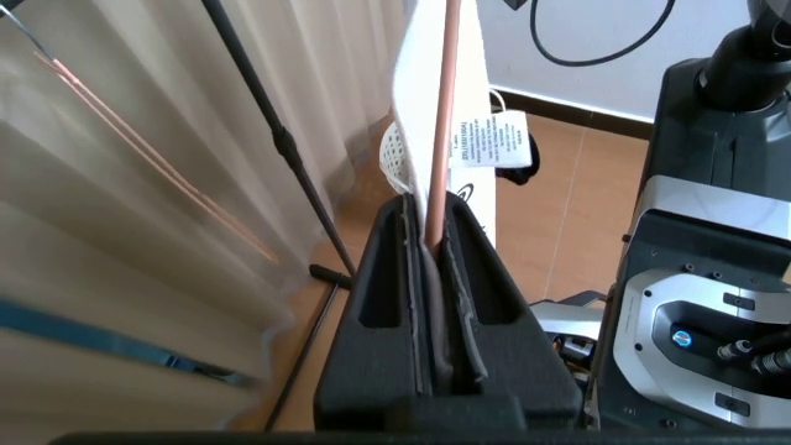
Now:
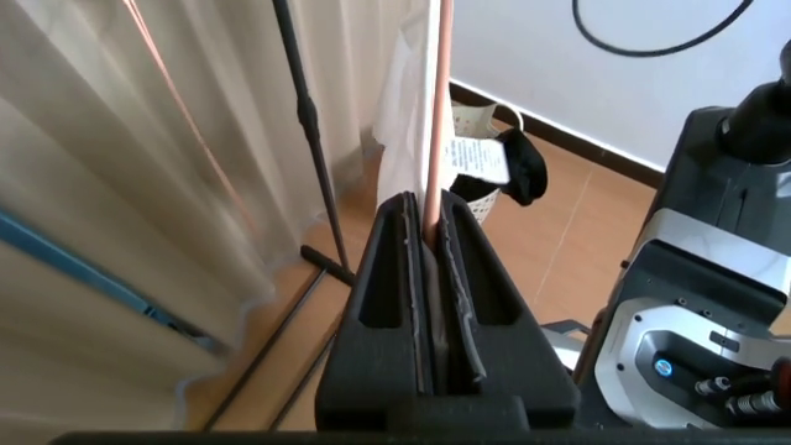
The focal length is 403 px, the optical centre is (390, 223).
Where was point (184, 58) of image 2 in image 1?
[154, 113]
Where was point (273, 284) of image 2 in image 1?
[289, 309]
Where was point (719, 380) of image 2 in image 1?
[740, 343]
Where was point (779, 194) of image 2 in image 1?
[769, 139]
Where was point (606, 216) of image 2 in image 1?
[605, 179]
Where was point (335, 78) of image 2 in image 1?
[309, 97]
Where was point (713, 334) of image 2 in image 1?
[726, 295]
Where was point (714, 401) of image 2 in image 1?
[739, 364]
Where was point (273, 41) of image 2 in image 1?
[239, 75]
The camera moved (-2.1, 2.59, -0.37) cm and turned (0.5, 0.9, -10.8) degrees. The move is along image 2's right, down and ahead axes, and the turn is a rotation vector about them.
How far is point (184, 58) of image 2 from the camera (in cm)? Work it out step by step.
Same point in image 1: (154, 113)
Lens distortion: small
With the camera's turn undone = (154, 113) rotated by (-0.5, -0.9, 10.8) degrees = (171, 73)
Parallax in y = 73 - 58 = 15 px
Pixels from centre = 73 - 223 = -150 px
Depth = (focal length × move down - pixels from centre × move ahead) / parallax = (403 × 2.59 - (-150) × (-0.37)) / 15 = (1043.77 - 55.5) / 15 = 988.27 / 15 = 65.9 cm
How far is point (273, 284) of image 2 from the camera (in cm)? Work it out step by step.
Same point in image 1: (289, 309)
Lens distortion: small
With the camera's turn undone = (289, 309) rotated by (-0.5, -0.9, 10.8) degrees = (267, 292)
Parallax in y = 292 - 284 = 8 px, too small to triangulate
Estimated depth ≈ 138.5 cm
